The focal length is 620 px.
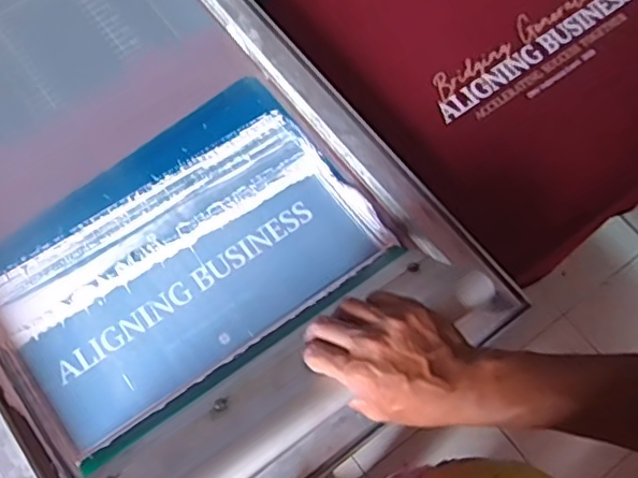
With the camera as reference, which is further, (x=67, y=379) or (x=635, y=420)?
(x=67, y=379)

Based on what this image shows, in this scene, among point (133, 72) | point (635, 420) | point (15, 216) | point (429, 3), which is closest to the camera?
point (635, 420)

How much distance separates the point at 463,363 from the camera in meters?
0.458

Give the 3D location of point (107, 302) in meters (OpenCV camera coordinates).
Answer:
(-0.201, 0.060, 0.554)

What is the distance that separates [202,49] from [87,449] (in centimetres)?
42.8

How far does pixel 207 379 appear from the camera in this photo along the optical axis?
1.743 ft

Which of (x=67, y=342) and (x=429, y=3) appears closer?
(x=67, y=342)

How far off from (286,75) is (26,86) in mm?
275

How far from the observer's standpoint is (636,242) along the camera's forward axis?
1.507 m

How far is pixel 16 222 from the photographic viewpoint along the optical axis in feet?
1.908

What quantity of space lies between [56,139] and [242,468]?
0.386 meters

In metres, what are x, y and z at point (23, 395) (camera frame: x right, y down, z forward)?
(-0.265, 0.140, 0.511)

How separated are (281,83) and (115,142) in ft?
0.609

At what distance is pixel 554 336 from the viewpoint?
147.9 centimetres

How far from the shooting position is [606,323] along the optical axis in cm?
147.6

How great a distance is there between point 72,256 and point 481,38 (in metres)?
0.497

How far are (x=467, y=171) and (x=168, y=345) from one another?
0.385m

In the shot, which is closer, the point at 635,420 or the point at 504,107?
the point at 635,420

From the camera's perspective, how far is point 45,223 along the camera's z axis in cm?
57.0

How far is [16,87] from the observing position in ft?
2.007

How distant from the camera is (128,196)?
1.945 feet

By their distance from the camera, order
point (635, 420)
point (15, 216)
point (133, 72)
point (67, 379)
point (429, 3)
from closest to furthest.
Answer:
point (635, 420)
point (67, 379)
point (15, 216)
point (133, 72)
point (429, 3)

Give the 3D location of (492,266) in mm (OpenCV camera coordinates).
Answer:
(152, 27, 596)
